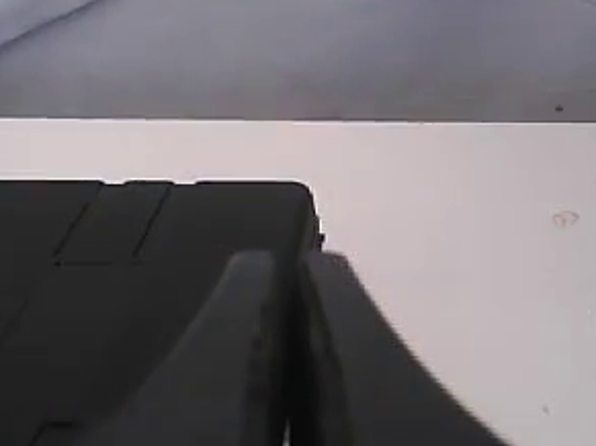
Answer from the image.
closest between the spot at [531, 258] and the spot at [420, 144]:
spot at [531, 258]
the spot at [203, 58] depth value (centimeters):
97.3
the spot at [52, 58] depth from viewpoint (centimeters):
98.6
the spot at [470, 74] z-depth (centimeters):
95.8
the spot at [470, 74] / the spot at [162, 138] distance (centimeters):
36.9
estimated 3D distance, the spot at [420, 144] to the spot at [480, 131] (centimeters):
4.4
the spot at [480, 131] camera range (centimeters):
68.7
the spot at [162, 138] depth estimate (centimeters):
71.0
